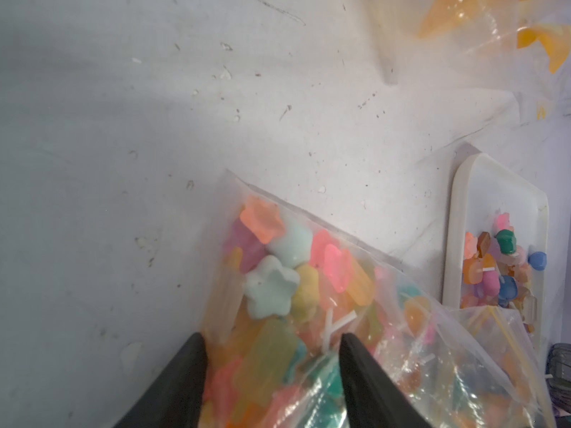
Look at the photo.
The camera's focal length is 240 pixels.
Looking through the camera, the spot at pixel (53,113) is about 6.8 centimeters away.
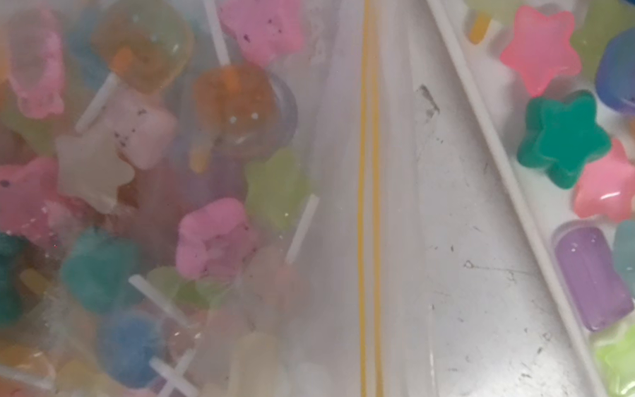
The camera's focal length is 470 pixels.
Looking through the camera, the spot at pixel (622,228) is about 11.9 centimeters away.
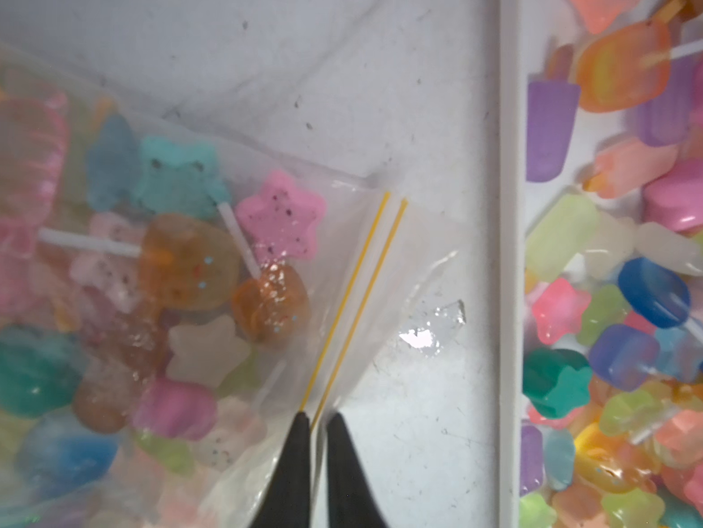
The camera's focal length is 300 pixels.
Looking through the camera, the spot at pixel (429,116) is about 9.1 centimeters away.
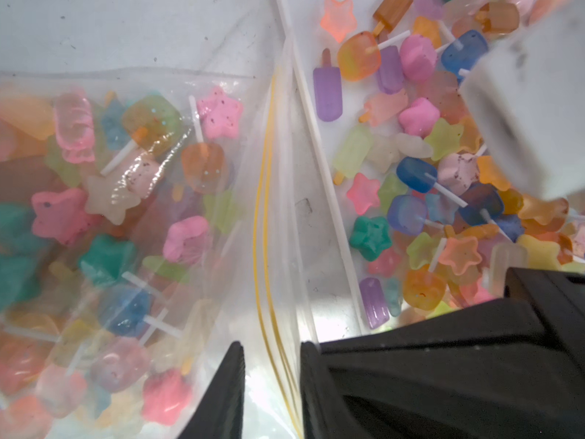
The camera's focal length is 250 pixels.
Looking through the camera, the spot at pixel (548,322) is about 7.5 centimeters away.
